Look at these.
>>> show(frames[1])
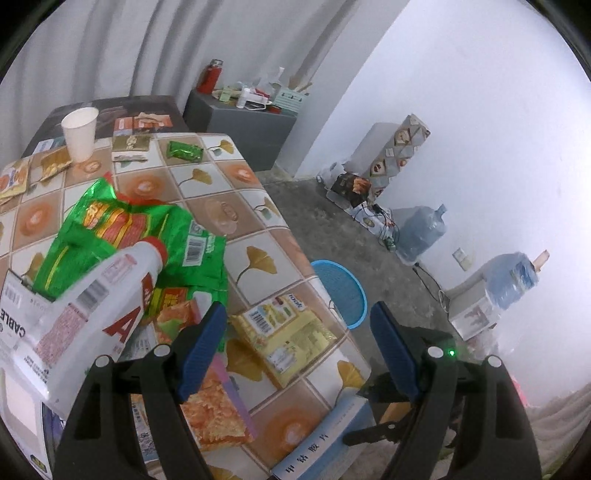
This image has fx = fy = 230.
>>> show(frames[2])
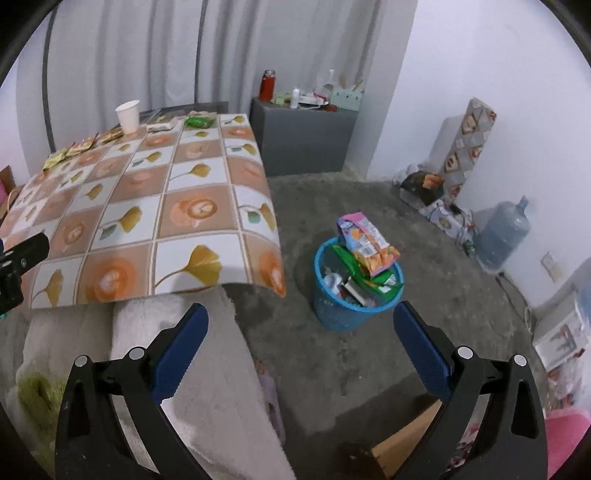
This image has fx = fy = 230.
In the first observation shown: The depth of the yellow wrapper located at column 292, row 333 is 24.5 centimetres.
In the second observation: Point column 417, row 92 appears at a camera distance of 105.2 centimetres.
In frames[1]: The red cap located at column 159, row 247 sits 20.3 centimetres from the camera.
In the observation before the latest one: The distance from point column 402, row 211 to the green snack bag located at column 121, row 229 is 173.5 centimetres.
